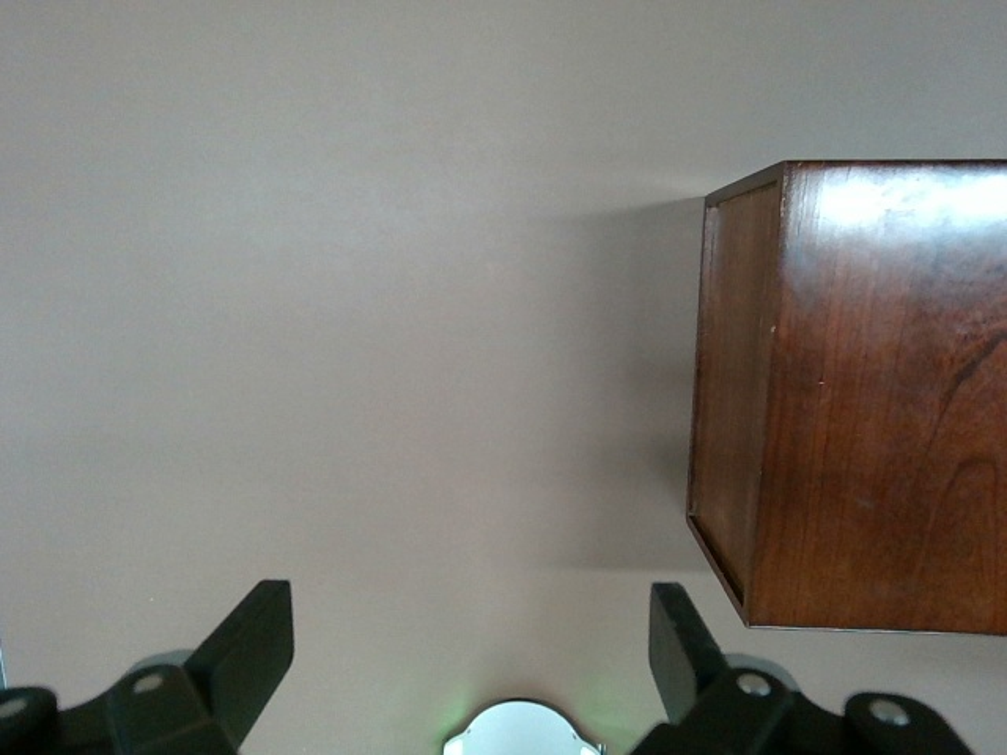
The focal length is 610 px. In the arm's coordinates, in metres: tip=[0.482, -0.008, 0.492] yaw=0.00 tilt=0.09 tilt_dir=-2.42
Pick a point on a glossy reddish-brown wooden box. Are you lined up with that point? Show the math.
Glossy reddish-brown wooden box: pixel (847, 467)
Spot straight below the gripper: (529, 375)
Gap right in the image ≈ 0.235 m
Gap up in the image ≈ -0.042 m
Image right, in the arm's axes = (cos(yaw), sin(yaw)) = (cos(0.00), sin(0.00)) = (1.000, 0.000)
Image up, in the arm's axes = (-sin(yaw), cos(yaw)) = (0.000, 1.000)
Move = gap right × image right + gap up × image up = 0.235 × (1.000, 0.000) + (-0.042) × (0.000, 1.000) = (0.235, -0.042) m
Goal = tip + move = (0.482, -0.008) + (0.235, -0.042) = (0.717, -0.050) m
Length of the move = √(0.235² + (-0.042)²) = 0.239 m
Lined up (within 0.02 m)? 0.239 ≥ 0.02, so no
